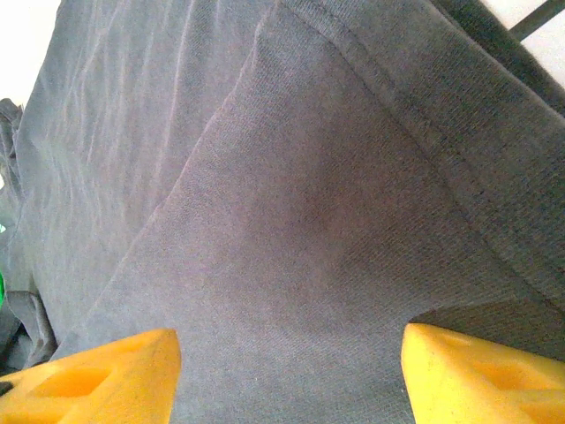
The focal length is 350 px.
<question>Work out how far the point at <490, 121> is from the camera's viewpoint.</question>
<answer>3.1 in.</answer>
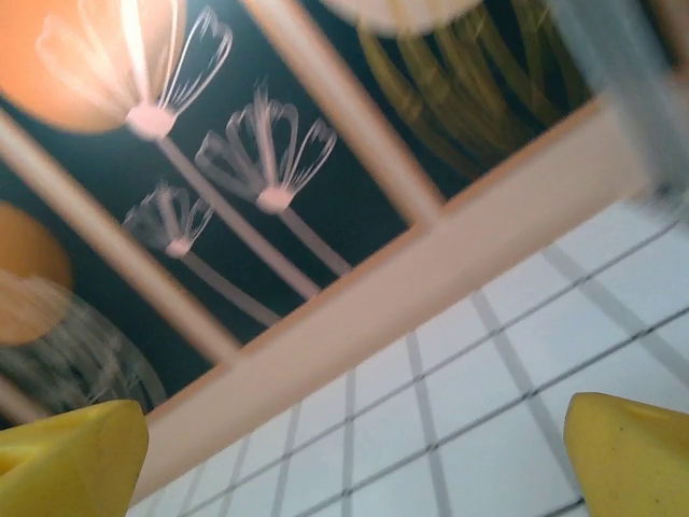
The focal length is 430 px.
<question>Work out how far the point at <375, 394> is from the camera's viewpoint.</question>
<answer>20.1 in.</answer>
